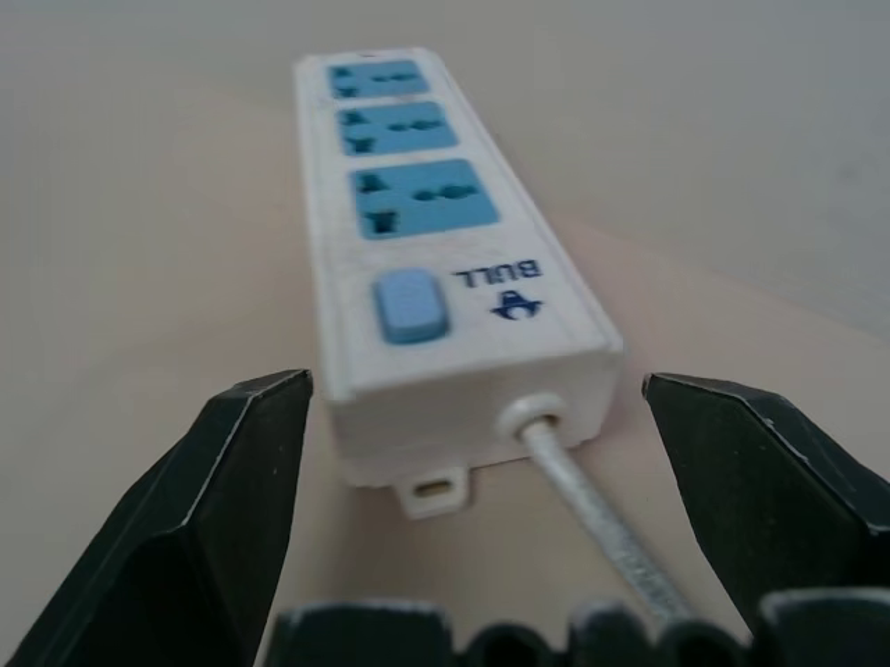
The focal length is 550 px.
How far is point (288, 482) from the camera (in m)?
0.088
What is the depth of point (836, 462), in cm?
6.5
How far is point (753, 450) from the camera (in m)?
0.072
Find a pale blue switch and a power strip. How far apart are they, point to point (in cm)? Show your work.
Pale blue switch: at (412, 311), depth ≈ 11.1 cm
Power strip: at (465, 332), depth ≈ 11.3 cm
Difference across the image ≈ 1.2 cm
Depth difference = 11.3 − 11.1 = 0.2 cm
Distance = √(difference across the image² + depth difference²) = √(1.2² + 0.2²) = 1.2 cm
